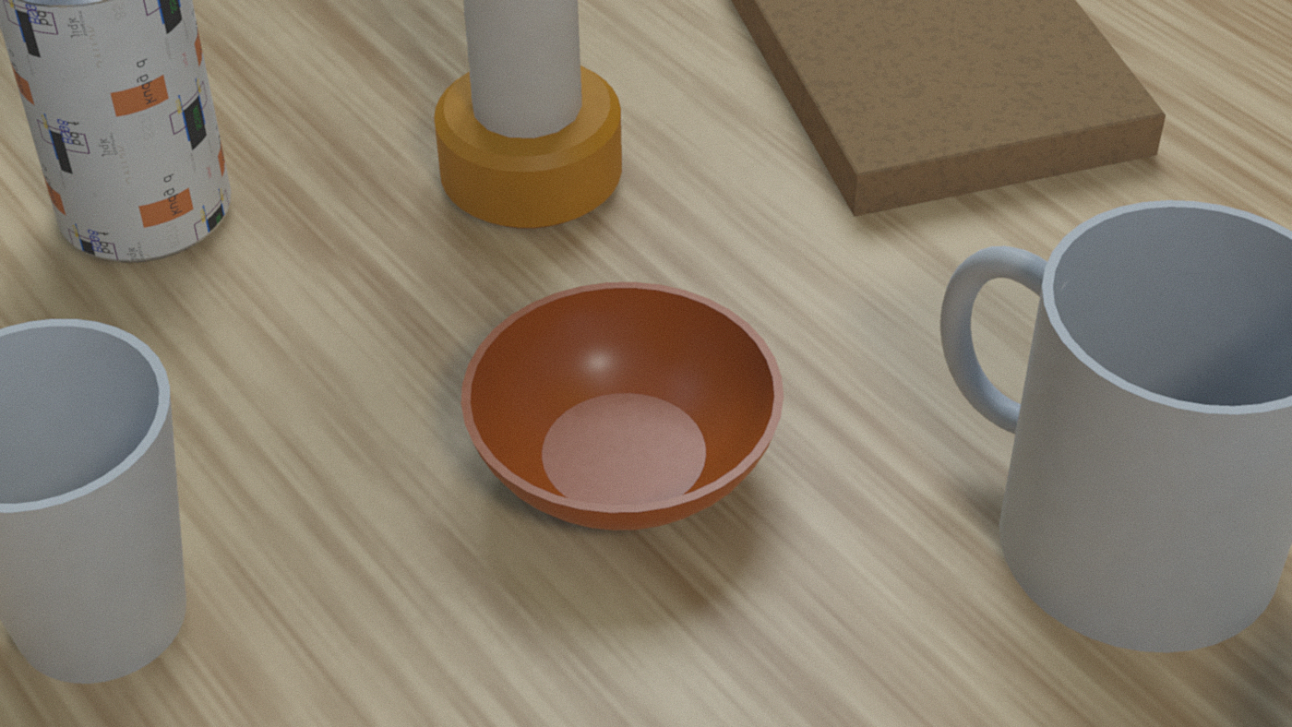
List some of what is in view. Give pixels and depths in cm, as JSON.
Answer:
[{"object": "cup", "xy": [104, 534], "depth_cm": 54.9}]

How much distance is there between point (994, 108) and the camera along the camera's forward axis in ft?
2.511

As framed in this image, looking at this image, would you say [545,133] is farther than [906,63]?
No

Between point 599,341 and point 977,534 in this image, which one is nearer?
point 977,534

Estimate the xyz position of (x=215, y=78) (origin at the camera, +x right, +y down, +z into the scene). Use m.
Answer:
(-0.179, -0.119, 0.819)

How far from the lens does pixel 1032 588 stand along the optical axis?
618mm

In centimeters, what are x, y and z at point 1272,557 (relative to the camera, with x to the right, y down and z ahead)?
(18.8, 5.8, 59.0)

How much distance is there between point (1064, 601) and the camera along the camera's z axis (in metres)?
0.607

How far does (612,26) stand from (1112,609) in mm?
365

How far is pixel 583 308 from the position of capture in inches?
26.71

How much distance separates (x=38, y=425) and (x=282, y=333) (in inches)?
5.01

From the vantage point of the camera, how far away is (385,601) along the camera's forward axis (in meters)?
0.623

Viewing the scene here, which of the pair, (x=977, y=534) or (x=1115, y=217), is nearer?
(x=1115, y=217)

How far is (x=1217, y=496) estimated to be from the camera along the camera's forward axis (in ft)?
1.821

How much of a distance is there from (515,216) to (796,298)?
111mm

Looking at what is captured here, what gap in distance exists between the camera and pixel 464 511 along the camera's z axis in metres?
0.649

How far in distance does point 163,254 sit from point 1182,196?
15.29 inches

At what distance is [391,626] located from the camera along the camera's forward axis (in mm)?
616
